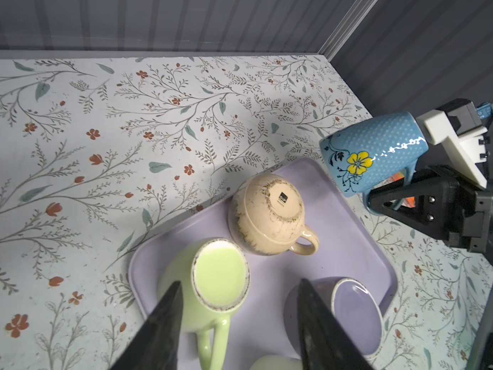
After a vertical cut through the gripper's center, which piece, right or left, should I keep to hold on to the purple mug at [354, 306]?
right
Suppose I mirror this picture across its vertical axis. Would the purple mug at [354, 306] then appear on the right or left?
left
Which side of the blue mug at [377, 148], right or left from the camera's view, can a gripper come in from sideways with no risk of bumping the beige mug at [266, 216]?
right
If the blue mug at [377, 148] were turned to face toward the green mug at [209, 266], which way would it face in the image, right or left?
left
Moving your eyes upward from the bottom of the picture, which do you hit first: the green mug at [209, 266] or the blue mug at [377, 148]?
the green mug
